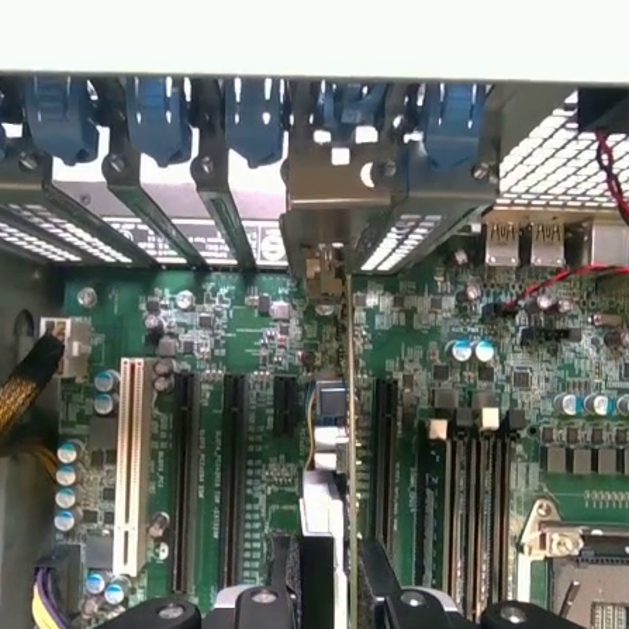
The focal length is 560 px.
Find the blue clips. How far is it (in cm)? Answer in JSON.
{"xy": [155, 118], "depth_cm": 11.1}
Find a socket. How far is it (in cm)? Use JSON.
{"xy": [614, 564], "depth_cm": 22.4}
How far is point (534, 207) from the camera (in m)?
0.199
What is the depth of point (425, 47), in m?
0.082
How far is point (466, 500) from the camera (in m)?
0.226
